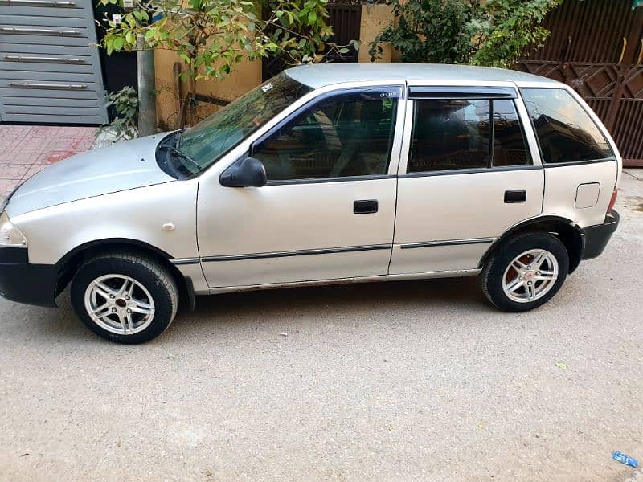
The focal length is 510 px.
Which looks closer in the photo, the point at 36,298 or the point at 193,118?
the point at 36,298

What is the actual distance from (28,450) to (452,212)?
2870 millimetres

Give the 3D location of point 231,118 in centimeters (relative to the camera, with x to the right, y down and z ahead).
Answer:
(-67, -91, 382)

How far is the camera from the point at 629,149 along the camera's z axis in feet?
26.1

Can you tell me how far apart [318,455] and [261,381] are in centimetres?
67

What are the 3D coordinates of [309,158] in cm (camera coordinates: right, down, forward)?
(-8, -54, 336)

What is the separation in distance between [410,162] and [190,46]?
2793mm

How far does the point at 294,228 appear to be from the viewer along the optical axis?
3.33 metres

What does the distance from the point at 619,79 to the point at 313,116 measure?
6.29 meters

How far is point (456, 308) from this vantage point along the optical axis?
411 cm

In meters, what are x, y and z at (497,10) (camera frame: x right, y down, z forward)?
(1.98, -2.61, 5.78)

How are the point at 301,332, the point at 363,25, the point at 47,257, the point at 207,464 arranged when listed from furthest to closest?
the point at 363,25
the point at 301,332
the point at 47,257
the point at 207,464

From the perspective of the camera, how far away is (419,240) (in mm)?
3592

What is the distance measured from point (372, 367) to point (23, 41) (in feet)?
23.5

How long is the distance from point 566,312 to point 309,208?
2.34 meters

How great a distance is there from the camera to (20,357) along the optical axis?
3.26m

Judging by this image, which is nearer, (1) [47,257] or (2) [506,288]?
(1) [47,257]

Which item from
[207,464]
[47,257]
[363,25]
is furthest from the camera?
[363,25]

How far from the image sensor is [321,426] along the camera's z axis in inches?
112

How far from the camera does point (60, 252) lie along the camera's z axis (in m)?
3.10

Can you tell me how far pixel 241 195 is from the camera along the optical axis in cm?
321

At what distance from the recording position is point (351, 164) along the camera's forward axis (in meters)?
3.40

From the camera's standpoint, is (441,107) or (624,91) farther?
(624,91)
